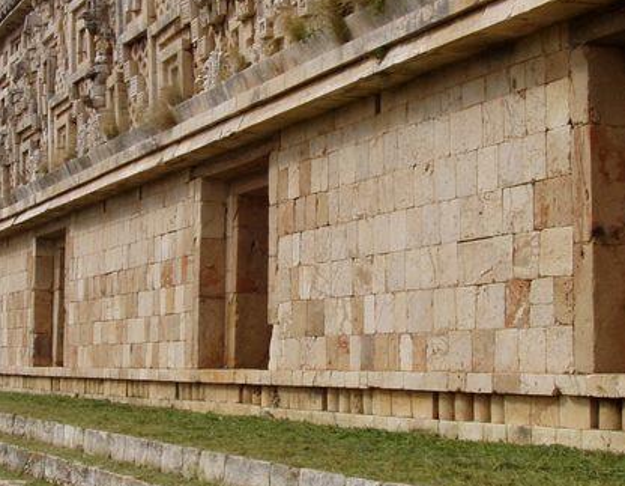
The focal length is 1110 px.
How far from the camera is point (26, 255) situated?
615 inches

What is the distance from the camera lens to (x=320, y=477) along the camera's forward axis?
5137 millimetres

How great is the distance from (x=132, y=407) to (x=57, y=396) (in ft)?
8.91

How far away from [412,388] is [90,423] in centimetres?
307

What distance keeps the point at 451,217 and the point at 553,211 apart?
878mm

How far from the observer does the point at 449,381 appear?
672cm

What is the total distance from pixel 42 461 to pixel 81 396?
16.2ft

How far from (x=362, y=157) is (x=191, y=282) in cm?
330

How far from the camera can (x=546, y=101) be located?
6.35 metres

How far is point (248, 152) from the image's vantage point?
31.8 feet

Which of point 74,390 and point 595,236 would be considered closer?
point 595,236

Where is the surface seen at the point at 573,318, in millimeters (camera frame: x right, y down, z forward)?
(1389, 402, 6048)

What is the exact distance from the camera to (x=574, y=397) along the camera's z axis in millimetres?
5934

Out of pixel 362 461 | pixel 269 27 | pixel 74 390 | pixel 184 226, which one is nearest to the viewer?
pixel 362 461

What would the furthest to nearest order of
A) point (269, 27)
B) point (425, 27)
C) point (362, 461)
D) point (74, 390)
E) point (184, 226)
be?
point (74, 390) → point (184, 226) → point (269, 27) → point (425, 27) → point (362, 461)

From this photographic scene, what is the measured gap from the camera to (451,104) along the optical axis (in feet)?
23.2

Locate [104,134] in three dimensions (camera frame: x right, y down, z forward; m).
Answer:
(-2.40, -1.25, 12.67)

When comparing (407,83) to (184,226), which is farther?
(184,226)

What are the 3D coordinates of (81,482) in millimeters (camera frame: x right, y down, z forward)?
(-1479, 1533, 7053)

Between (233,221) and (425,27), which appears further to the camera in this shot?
(233,221)

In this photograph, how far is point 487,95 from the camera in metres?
6.75

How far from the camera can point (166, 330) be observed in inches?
436

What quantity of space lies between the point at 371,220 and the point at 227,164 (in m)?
2.69
